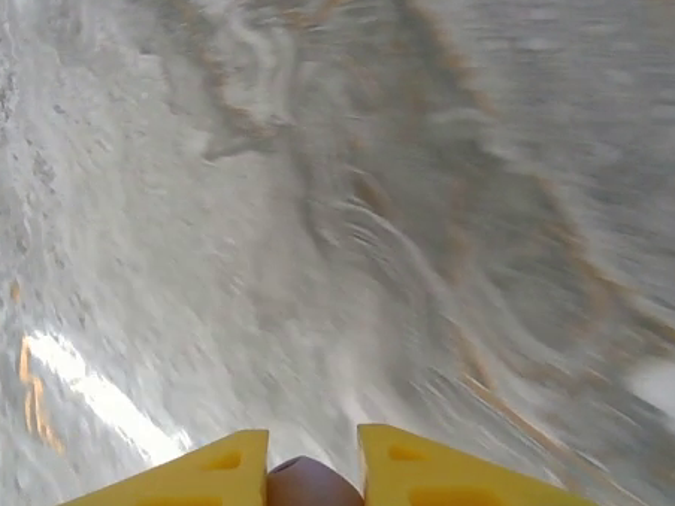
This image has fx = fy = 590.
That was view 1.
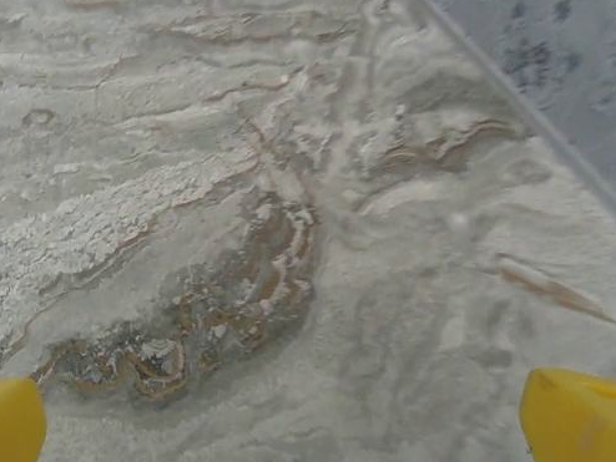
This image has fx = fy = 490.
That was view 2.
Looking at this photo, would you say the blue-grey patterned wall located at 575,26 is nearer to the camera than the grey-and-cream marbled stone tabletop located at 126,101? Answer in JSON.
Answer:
{"result": false}
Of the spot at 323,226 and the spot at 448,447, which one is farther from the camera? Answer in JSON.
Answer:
{"result": "spot at 323,226"}
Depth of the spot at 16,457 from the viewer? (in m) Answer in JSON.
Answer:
{"result_m": 0.084}
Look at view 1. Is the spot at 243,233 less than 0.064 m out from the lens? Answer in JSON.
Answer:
{"result": false}
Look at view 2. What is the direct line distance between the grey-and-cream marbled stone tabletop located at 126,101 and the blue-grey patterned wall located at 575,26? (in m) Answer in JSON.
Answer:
{"result_m": 0.263}
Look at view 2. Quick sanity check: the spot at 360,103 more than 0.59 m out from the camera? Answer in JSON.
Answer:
{"result": false}
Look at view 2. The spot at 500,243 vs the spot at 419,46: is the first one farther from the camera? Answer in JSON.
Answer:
{"result": false}
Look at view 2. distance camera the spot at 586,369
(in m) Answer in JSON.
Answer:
{"result_m": 0.191}
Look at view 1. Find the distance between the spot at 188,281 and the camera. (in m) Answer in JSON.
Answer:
{"result_m": 0.151}
